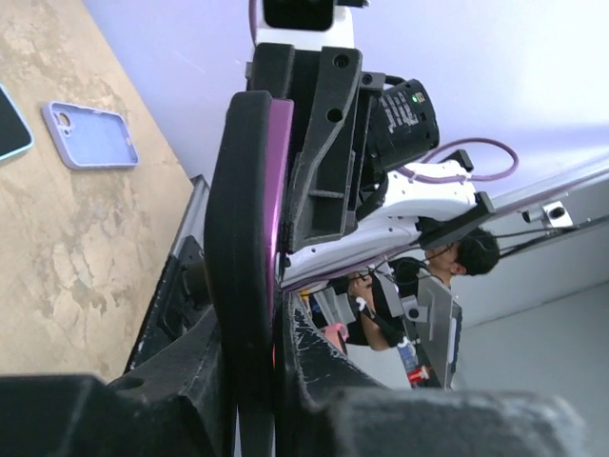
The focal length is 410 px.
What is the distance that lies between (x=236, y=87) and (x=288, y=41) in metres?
0.507

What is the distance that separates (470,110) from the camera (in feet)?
2.494

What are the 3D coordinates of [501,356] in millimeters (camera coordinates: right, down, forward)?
(1495, 972, 3165)

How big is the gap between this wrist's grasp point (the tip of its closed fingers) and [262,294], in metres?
0.062

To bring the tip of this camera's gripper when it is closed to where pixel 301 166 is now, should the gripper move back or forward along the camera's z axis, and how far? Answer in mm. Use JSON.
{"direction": "forward", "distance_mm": 32}

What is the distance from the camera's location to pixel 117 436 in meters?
0.039

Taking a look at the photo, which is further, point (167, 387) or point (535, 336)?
point (535, 336)

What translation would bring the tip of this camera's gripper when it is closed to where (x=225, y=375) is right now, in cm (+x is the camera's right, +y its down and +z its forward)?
(-0.2, 0.7, -5.6)

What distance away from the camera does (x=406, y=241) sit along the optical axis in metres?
0.563

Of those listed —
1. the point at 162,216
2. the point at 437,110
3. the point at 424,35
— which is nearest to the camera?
the point at 162,216

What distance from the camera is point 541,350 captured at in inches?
123.06

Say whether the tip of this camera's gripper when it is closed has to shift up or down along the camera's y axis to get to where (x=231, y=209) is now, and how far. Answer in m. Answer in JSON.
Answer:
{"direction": "up", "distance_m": 0.030}

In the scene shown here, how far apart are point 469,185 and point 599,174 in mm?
493

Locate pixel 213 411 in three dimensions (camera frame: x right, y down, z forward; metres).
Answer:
(-0.017, 0.035, 0.076)

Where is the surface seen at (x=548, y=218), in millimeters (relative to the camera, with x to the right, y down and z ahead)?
(491, -20, 847)

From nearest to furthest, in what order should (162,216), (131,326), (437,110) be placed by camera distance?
(131,326) < (162,216) < (437,110)

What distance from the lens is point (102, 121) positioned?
0.517m

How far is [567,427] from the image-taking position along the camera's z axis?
0.032 metres

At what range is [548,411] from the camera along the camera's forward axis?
0.033 metres

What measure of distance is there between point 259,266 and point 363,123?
175mm

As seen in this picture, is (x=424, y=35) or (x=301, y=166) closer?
(x=301, y=166)

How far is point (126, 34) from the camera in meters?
0.656

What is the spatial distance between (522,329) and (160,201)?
11.116 ft

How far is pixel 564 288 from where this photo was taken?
3.249 meters

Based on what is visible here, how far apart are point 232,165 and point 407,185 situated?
37.2 centimetres

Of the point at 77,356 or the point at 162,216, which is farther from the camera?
the point at 162,216

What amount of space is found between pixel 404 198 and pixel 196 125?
18.28 inches
